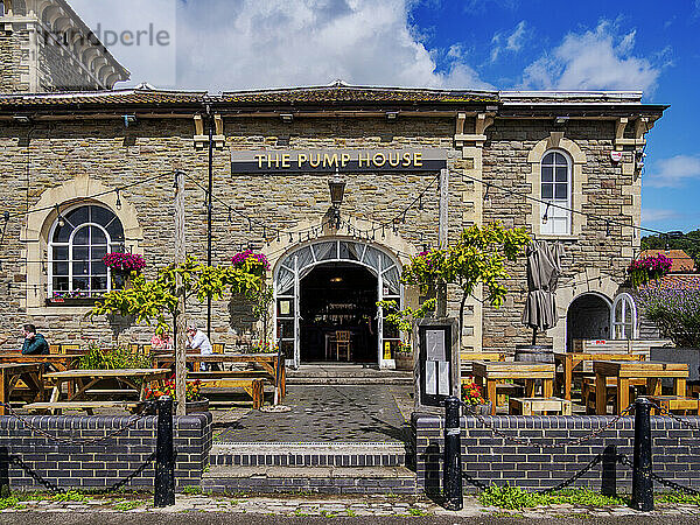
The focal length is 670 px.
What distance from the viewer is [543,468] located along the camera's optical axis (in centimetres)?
633

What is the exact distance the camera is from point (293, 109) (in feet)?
44.7

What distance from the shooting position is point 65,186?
1388 centimetres

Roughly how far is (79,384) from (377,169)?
7138 millimetres

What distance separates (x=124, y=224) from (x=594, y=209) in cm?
973

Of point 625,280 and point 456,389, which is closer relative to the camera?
point 456,389

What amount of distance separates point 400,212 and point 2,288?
27.2 ft

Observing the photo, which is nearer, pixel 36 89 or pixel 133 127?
pixel 133 127

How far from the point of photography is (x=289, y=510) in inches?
233

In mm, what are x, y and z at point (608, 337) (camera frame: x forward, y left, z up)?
(14305, -5483, -1597)

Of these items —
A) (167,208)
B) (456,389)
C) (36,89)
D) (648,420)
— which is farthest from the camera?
(36,89)

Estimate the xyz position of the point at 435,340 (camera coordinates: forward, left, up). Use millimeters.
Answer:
(7645, -972, -880)

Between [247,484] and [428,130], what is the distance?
367 inches

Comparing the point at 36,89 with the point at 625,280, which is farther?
the point at 36,89

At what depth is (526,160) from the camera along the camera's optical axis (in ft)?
46.1

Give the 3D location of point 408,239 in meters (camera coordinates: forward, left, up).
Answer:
(13.81, -1.21, 0.47)

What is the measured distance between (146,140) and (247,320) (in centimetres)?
428

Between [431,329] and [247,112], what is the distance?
770cm

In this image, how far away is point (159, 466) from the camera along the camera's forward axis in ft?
19.7

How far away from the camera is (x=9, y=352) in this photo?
10844 mm

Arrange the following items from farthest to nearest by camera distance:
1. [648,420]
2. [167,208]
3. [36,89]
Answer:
[36,89] → [167,208] → [648,420]

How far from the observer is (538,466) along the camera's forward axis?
6.34 meters

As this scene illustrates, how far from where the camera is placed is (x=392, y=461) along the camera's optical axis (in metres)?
6.77
